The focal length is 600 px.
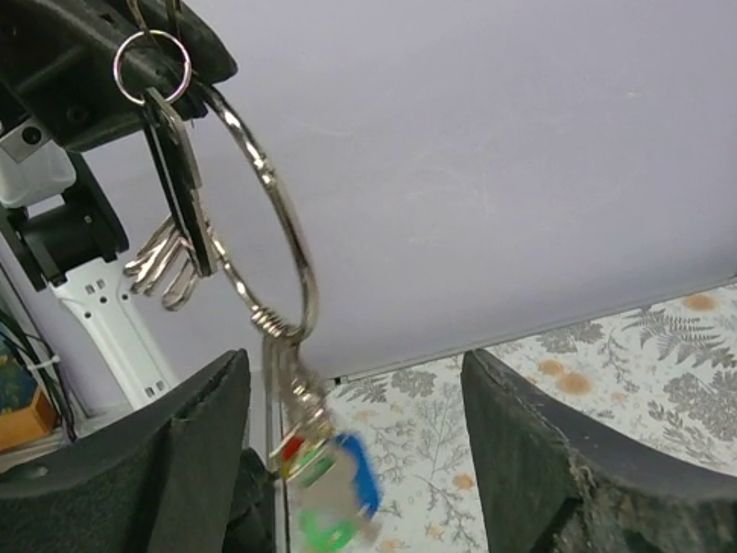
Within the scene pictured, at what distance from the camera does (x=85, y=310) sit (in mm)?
496

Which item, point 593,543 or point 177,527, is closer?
point 593,543

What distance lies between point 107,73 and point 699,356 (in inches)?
29.24

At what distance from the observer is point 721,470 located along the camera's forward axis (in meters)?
0.574

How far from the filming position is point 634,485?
66 mm

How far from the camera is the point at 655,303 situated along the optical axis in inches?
32.47

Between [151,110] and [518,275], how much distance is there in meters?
0.760

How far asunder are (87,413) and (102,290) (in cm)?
42.3

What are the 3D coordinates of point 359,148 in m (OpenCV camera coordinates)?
(-0.012, -0.158, 0.739)

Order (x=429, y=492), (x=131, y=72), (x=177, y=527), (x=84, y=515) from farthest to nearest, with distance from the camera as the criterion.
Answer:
(x=429, y=492)
(x=131, y=72)
(x=177, y=527)
(x=84, y=515)

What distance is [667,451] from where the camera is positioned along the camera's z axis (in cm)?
60.3

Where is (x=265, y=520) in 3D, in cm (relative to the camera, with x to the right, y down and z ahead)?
(-10.6, 24.9, 59.9)

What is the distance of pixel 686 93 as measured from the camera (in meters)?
0.766

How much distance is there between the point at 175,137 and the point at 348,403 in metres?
0.653

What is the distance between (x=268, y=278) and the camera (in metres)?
0.800

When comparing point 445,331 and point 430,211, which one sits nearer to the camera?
point 430,211

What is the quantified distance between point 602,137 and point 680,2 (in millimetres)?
173

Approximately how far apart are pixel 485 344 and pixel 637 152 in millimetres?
328

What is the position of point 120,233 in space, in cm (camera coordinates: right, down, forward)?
(-22.3, -3.9, 53.1)

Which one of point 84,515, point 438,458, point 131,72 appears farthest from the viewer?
point 438,458

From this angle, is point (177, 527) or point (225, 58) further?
point (225, 58)

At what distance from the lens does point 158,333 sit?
0.816 meters

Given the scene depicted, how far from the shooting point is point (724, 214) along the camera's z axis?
857mm
